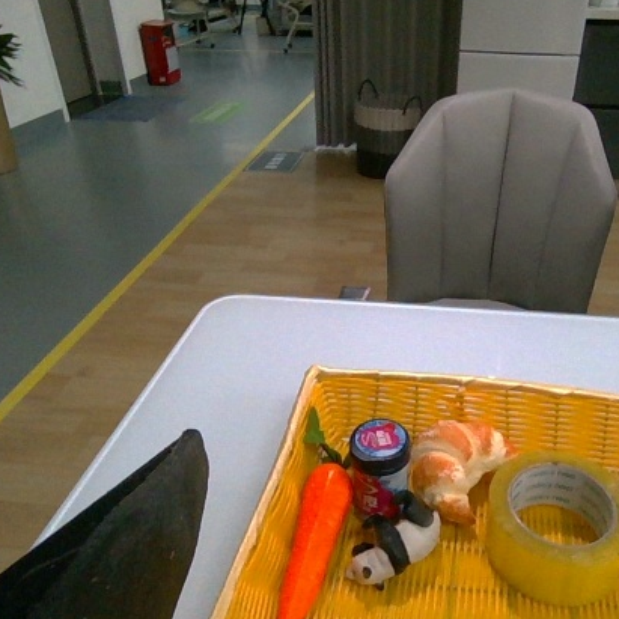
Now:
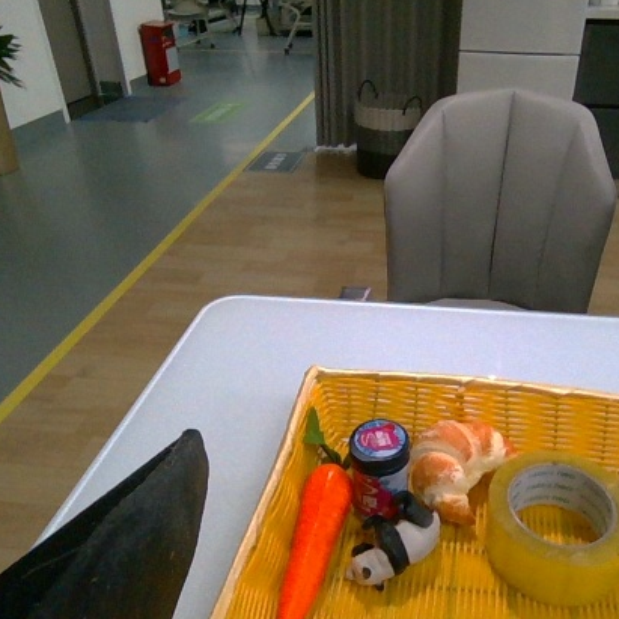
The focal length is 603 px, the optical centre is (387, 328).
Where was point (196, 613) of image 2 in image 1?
[196, 613]
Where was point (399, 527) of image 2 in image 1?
[400, 527]
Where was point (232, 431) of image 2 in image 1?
[232, 430]
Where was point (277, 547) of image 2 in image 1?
[278, 546]
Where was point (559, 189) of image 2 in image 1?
[559, 189]
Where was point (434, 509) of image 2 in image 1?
[434, 509]
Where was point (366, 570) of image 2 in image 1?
[367, 569]
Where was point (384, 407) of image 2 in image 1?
[385, 407]
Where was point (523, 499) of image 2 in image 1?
[523, 499]
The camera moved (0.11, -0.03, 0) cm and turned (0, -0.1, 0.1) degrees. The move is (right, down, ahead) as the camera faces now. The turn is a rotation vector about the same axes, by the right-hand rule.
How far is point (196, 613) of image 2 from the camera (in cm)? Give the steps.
Match in image 1: (196, 613)
Lens distortion: small
With the camera's turn undone = (196, 613) rotated by (0, 0.1, -0.1) degrees = (198, 613)
Disparity in x = 198 − 196 = 2 px, too small to triangulate
Estimated depth ≈ 42.8 cm
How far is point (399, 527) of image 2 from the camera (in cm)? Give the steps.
Match in image 1: (400, 527)
Lens distortion: small
With the camera's turn undone = (400, 527) rotated by (0, 0.1, -0.1) degrees = (401, 527)
Disparity in x = 401 − 399 = 2 px, too small to triangulate
Estimated depth ≈ 44.1 cm
